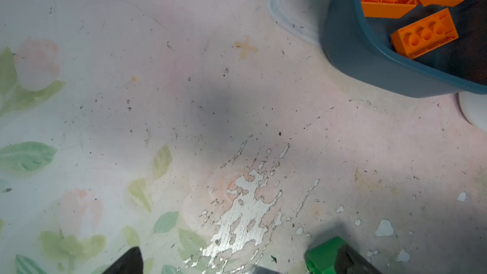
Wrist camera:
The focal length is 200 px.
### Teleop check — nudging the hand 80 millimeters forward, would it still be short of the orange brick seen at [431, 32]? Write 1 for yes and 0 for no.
1

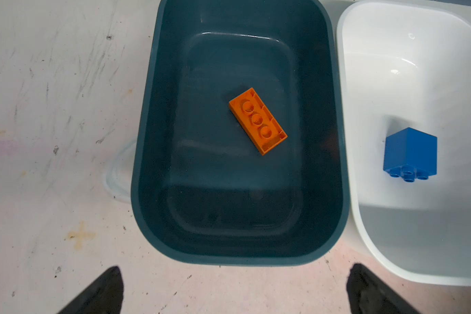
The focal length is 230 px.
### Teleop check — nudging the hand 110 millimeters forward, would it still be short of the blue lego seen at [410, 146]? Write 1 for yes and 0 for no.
1

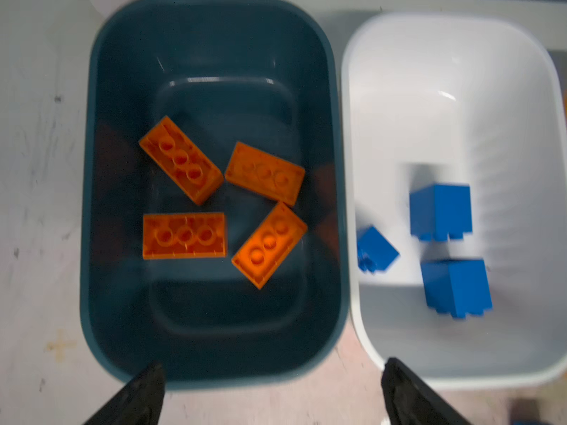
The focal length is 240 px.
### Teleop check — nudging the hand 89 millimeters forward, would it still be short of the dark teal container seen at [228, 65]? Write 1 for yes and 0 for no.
1

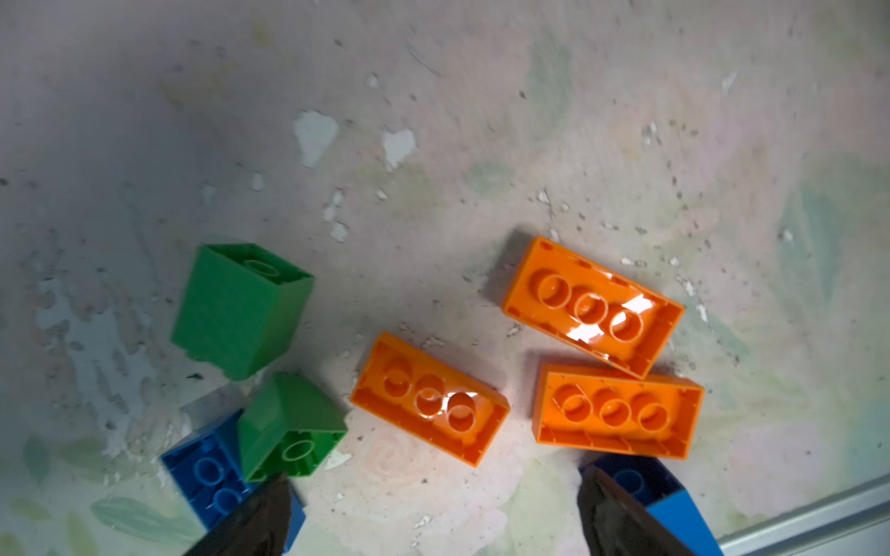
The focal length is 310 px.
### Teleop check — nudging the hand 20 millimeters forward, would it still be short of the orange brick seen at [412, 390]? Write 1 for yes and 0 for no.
1

